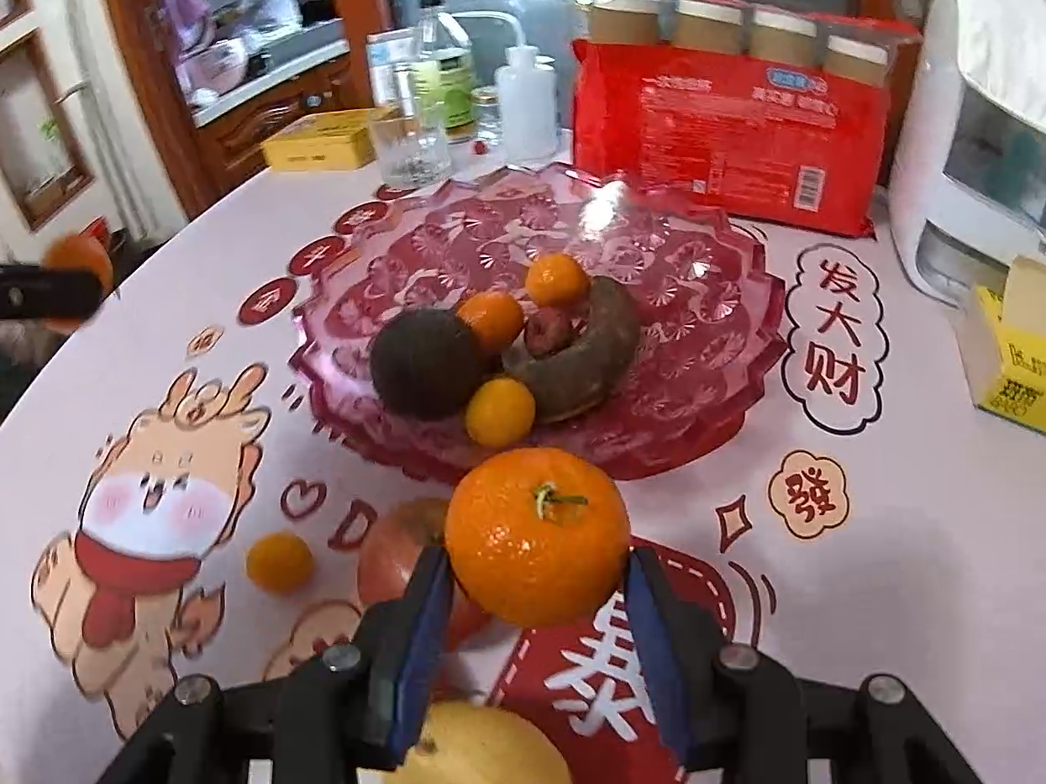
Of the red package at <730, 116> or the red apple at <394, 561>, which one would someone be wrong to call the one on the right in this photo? The red apple.
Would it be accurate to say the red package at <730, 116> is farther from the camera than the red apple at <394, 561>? Yes.
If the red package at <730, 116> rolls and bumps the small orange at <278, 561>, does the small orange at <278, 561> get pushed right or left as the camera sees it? Left.
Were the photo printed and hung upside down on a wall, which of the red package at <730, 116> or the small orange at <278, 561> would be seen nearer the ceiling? The small orange.
